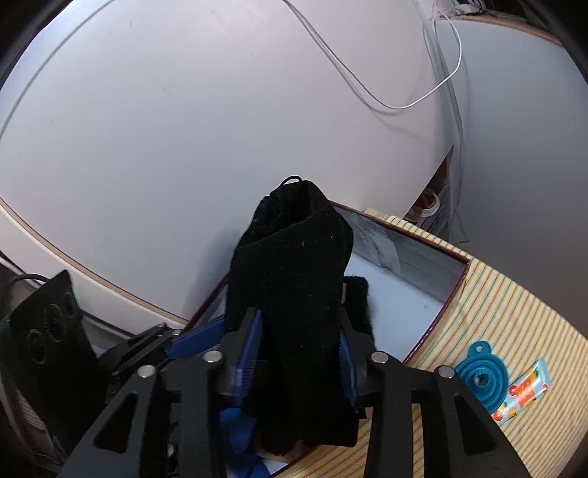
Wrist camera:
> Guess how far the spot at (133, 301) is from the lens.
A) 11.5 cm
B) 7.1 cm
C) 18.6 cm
C
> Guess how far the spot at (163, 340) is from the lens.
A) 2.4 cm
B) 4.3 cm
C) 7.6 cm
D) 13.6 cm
D
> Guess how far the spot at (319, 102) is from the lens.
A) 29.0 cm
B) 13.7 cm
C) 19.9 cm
C
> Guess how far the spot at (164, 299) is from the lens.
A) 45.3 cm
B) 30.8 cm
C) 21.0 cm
C
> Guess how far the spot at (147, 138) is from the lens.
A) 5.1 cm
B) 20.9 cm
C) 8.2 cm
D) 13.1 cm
D
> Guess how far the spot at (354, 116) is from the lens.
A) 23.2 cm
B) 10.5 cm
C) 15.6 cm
A
